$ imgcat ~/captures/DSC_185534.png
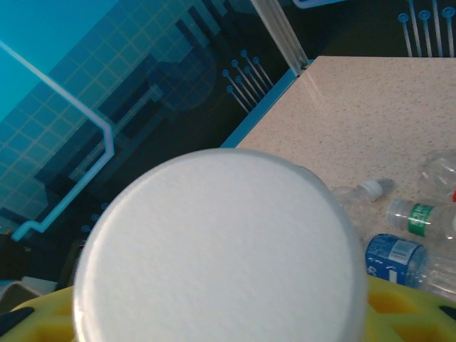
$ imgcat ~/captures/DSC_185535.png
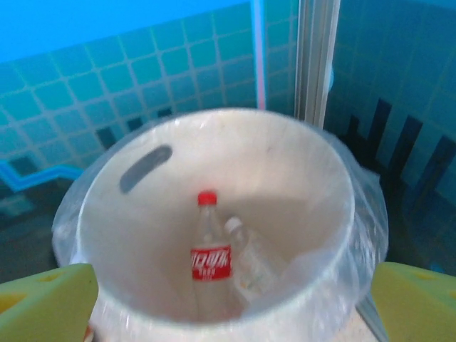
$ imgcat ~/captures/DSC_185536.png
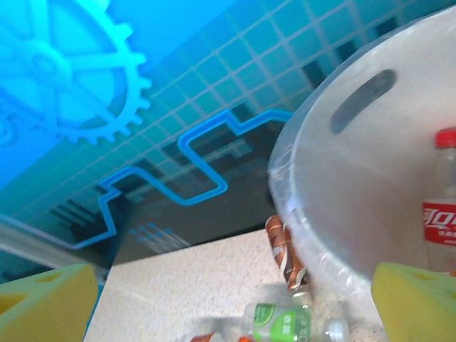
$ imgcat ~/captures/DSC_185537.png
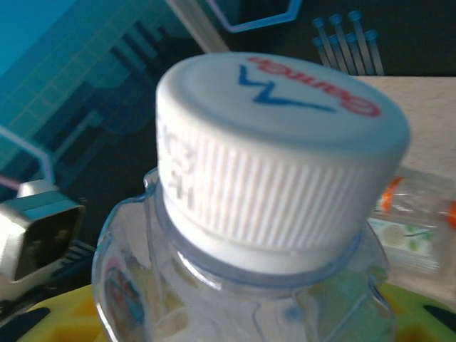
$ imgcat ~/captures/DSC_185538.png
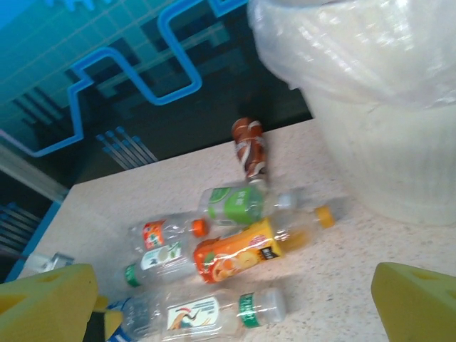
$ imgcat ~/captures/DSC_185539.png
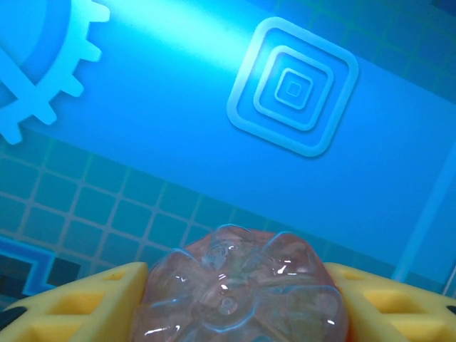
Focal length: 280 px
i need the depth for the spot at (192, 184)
0.281 metres.
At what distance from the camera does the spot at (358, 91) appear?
0.289 metres.
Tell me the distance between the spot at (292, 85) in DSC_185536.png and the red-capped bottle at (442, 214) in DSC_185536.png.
0.228 metres.
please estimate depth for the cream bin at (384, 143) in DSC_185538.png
0.255 metres.
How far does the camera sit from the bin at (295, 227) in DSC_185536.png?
0.214 metres.
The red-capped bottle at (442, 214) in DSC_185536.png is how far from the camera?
0.301 metres.
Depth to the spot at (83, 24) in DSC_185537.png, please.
0.603 metres.
